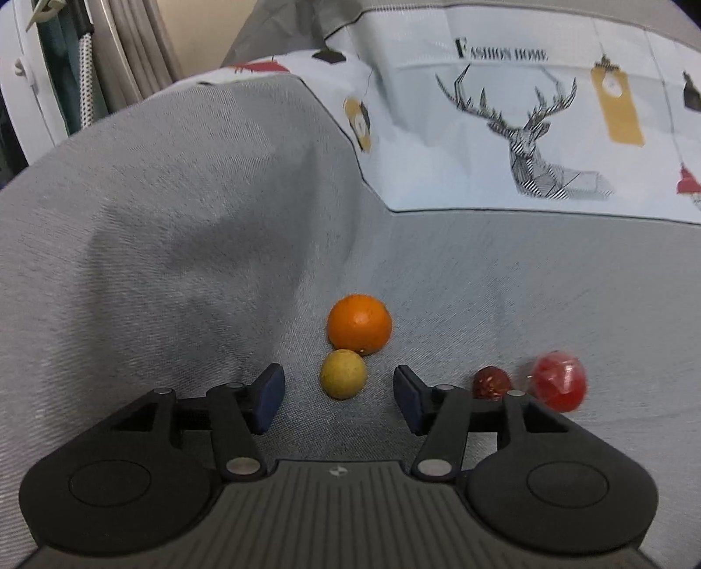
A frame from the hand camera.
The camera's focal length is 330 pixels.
Given the spot at 424,270 and the spot at 382,338, the farther one from the lens is the spot at 424,270.
The z-distance from the camera to the spot at 496,99 is 0.32 metres.
Comparing the spot at 443,86 and the spot at 412,400, the more distant object is the spot at 443,86.
The photo places the spot at 549,444 at a depth of 0.06 metres.
In this image, the depth of the spot at 434,304 is roughly 0.22 metres.
The spot at 549,444 and the spot at 443,86 sit about 0.41 metres from each other.
